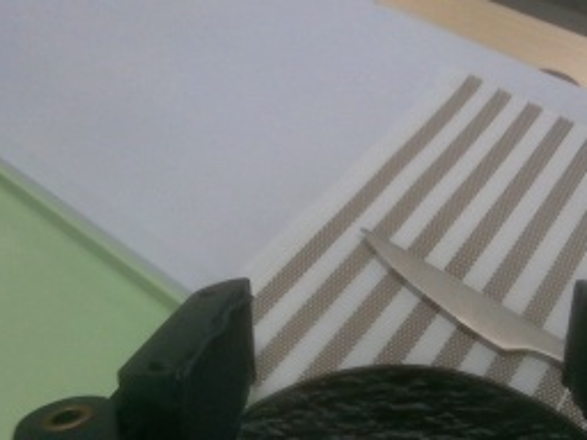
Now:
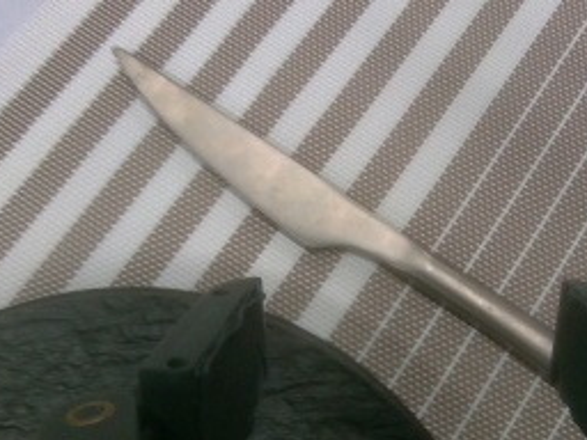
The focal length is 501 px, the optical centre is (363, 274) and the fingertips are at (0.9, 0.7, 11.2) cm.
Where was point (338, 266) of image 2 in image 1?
[522, 365]
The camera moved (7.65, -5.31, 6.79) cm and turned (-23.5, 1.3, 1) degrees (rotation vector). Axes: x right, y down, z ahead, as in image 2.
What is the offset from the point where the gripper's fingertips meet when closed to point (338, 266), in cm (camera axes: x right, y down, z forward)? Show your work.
Same point in image 1: (522, 365)
Lens distortion: small
Without the rotation = (522, 365) rotated by (23.5, -1.3, -1) degrees = (511, 154)
Disparity in x = 511 - 338 = 173 px
Pixels from centre = 511 - 363 = 148 px
Depth = (focal length * move right - pixels from centre * move ahead) / disparity = (501 * 7.65 - 148 * 6.79) / 173 = (3832.65 - 1004.92) / 173 = 2827.73 / 173 = 16.3 cm
Right of the camera = (x - centre x) * depth / focal length = (338 - 363) * 16.3 / 501 = -0.8 cm
Down from the camera = (y - centre y) * depth / focal length = (266 - 274) * 16.3 / 501 = -0.3 cm
Offset = (right, down, depth) - fingertips = (-0.8, -0.3, 16.3) - (0.9, 0.7, 11.2) = (-1.7, -1.0, 5.1) cm
Between the fingers? no
